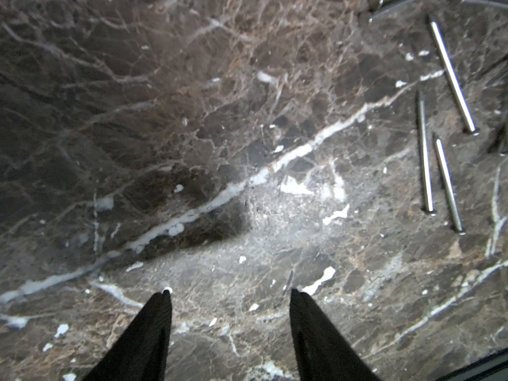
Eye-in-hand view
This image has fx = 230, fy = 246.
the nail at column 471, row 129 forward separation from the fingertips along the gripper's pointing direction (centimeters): 7
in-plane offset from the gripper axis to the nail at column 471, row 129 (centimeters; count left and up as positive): -15, 5
